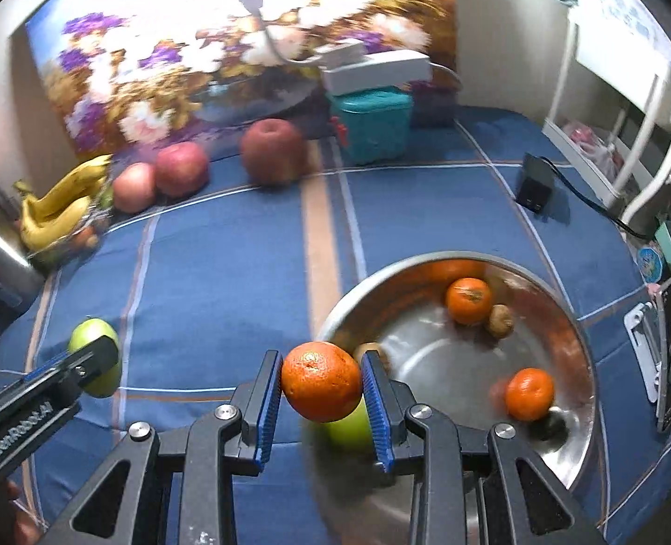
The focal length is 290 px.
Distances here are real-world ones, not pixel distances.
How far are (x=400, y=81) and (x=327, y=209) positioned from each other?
168mm

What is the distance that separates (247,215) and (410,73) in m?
0.240

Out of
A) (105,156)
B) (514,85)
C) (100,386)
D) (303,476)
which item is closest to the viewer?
(100,386)

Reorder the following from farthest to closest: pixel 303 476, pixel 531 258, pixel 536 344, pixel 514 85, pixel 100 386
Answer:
1. pixel 514 85
2. pixel 531 258
3. pixel 536 344
4. pixel 303 476
5. pixel 100 386

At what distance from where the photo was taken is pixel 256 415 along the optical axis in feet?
0.235

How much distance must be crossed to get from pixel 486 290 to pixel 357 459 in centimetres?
15.4

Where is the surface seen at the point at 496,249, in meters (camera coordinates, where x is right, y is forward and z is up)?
(0.158, 0.249, 0.024)

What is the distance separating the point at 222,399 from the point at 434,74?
44.3cm

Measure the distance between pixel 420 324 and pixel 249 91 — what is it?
0.334 m

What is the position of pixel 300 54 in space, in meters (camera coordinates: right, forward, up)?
(-0.039, 0.275, 0.268)

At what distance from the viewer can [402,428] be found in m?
0.068

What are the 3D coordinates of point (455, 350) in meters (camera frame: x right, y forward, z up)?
(0.096, 0.206, -0.060)

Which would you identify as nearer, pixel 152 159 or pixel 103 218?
pixel 103 218

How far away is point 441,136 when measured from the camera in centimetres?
35.4

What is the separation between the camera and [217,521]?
3.5 centimetres

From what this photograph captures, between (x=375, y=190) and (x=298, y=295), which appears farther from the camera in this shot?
(x=375, y=190)

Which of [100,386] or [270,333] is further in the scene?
[270,333]

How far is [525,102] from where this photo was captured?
39.5cm

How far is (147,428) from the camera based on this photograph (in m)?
0.056

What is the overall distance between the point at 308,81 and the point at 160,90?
0.645ft

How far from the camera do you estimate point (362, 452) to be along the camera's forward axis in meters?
0.155

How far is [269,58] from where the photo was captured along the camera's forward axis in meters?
0.272

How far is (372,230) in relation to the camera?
267 mm
